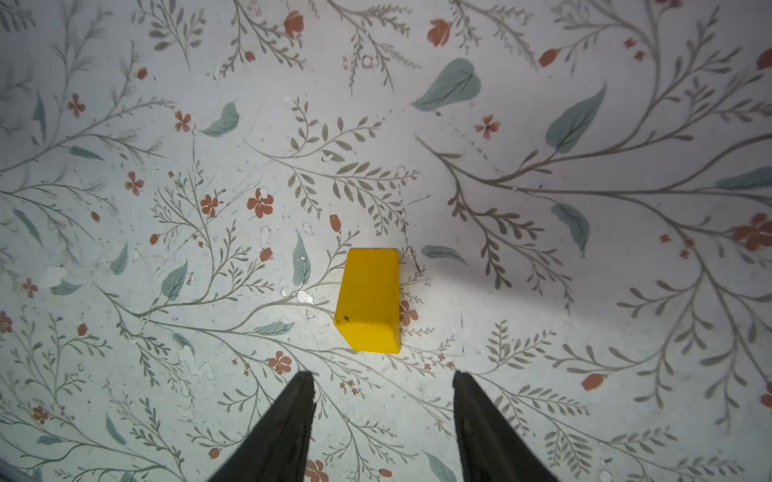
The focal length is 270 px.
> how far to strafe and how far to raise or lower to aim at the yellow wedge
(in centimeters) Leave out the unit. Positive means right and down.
(-0.5, 0.0)
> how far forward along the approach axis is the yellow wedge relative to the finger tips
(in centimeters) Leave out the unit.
4.4
